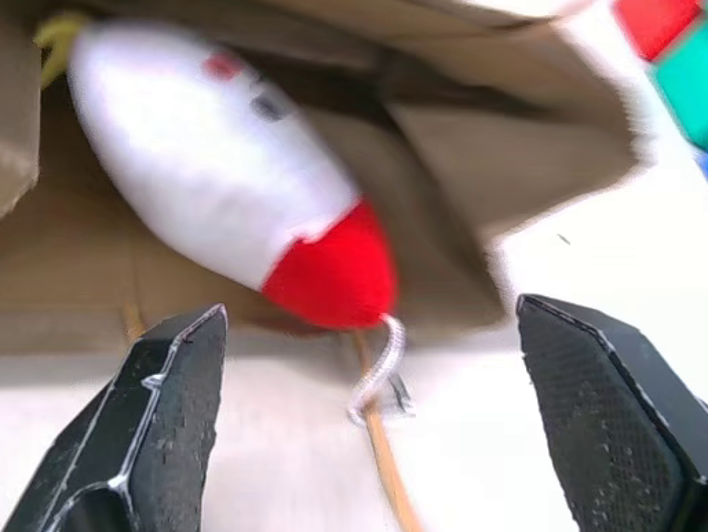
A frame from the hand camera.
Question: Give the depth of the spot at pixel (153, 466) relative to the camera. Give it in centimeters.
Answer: Maybe 6.4 cm.

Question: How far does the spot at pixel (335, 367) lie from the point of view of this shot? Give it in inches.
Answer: About 6.1 in from the camera.

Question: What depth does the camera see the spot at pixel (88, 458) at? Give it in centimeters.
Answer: 5.9 cm or so.

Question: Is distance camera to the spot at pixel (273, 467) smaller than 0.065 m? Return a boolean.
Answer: false

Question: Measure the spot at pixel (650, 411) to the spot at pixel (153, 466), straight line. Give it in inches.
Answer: The distance is about 2.4 in.

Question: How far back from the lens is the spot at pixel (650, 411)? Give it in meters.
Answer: About 0.067 m from the camera.

